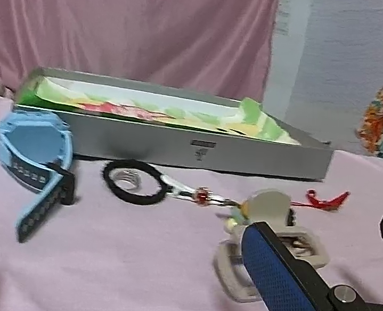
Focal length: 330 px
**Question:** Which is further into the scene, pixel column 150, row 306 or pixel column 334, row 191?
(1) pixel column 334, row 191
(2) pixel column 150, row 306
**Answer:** (1) pixel column 334, row 191

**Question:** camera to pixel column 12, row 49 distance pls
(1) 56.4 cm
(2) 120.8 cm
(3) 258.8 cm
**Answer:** (2) 120.8 cm

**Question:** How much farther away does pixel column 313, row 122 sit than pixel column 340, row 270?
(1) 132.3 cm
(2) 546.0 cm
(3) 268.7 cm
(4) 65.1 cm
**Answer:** (1) 132.3 cm

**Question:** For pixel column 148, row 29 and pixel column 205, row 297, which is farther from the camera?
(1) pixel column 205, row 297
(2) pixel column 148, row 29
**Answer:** (2) pixel column 148, row 29

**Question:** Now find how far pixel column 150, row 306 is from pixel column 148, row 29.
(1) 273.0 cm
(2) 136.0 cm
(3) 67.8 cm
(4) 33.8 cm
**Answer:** (2) 136.0 cm

